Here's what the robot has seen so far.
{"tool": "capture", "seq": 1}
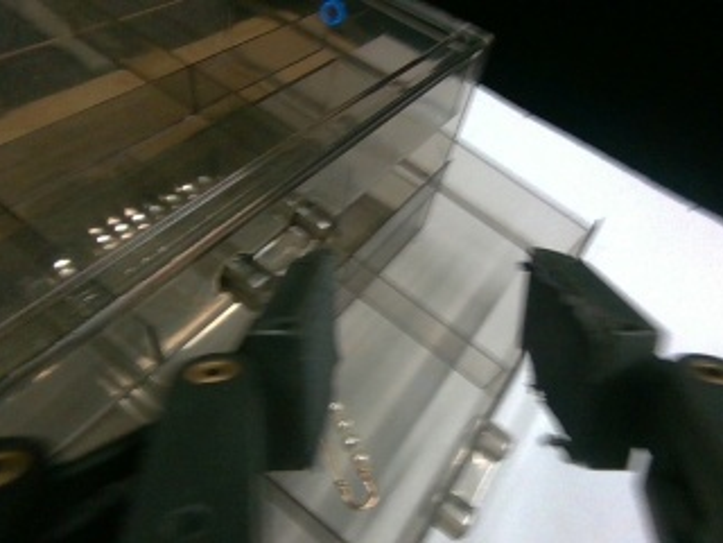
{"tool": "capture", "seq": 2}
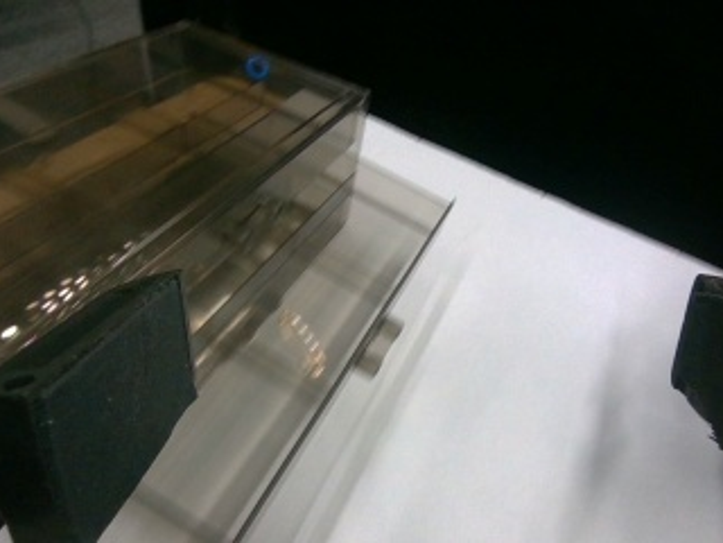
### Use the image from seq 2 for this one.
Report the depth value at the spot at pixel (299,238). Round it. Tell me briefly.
29 centimeters from the camera.

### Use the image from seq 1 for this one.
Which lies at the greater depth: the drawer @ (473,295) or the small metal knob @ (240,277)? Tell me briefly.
The drawer is further away.

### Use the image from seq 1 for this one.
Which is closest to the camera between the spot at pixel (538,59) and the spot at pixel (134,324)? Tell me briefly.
The spot at pixel (134,324) is closer to the camera.

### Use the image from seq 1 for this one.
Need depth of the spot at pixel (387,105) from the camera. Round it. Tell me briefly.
Roughly 15 centimeters.

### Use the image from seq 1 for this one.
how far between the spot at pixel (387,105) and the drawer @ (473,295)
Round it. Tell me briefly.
I'd say 12 centimeters.

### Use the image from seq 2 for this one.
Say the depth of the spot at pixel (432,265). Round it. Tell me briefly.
Somewhere near 35 centimeters.

